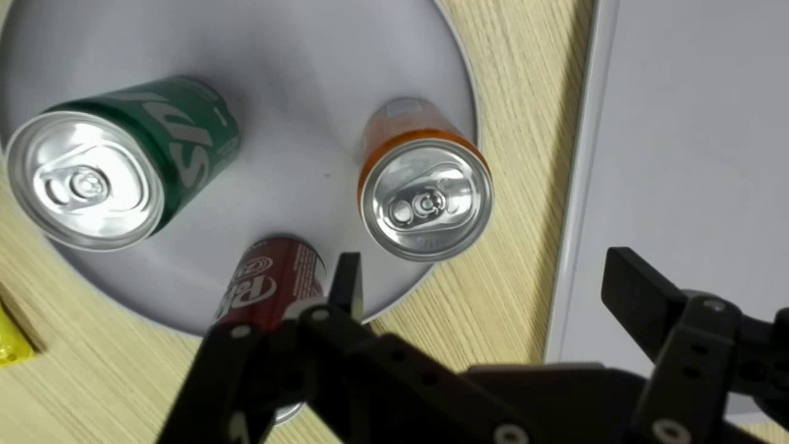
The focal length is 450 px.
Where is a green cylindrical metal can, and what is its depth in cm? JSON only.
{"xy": [121, 152], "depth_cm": 16.5}
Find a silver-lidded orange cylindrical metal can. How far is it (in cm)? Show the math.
Location: (426, 182)
Edges: (360, 173), (492, 189)
Span in the image = sqrt((492 - 360)^2 + (189 - 173)^2) = 133 px
Physical span: about 5.4 cm
Depth = focal length * physical span / span in the image = 450 * 5.4 / 133 = 18.3 cm
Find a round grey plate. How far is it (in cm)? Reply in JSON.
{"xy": [308, 60], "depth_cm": 25.7}
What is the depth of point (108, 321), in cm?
31.6
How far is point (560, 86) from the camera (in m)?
0.278
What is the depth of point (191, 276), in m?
0.294
